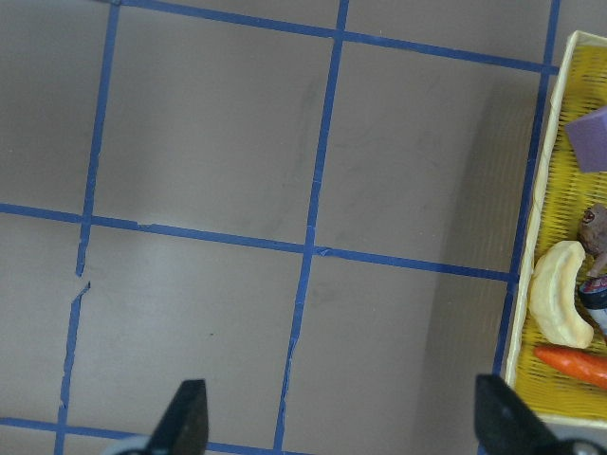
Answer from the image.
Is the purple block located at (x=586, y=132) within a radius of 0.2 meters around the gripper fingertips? Nope
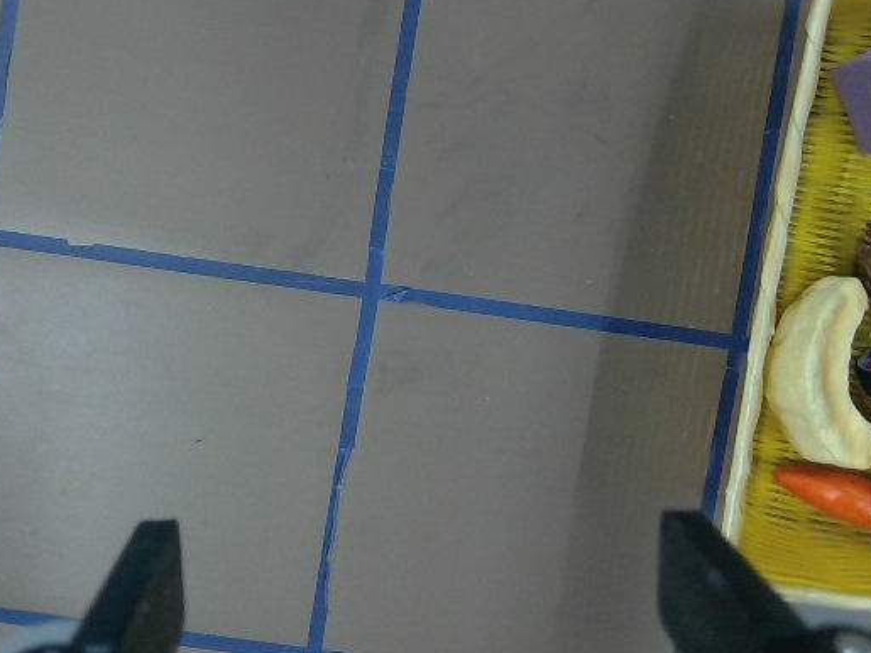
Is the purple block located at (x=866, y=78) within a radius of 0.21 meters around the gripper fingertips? Nope
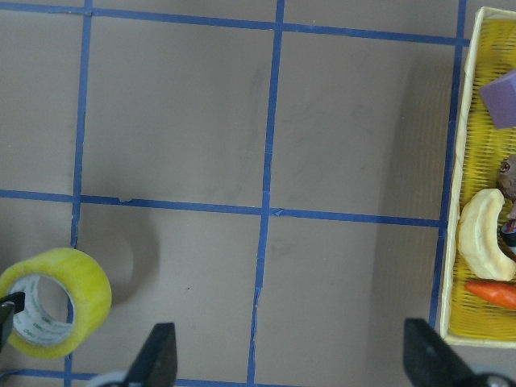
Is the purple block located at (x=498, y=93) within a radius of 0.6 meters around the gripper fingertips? Yep
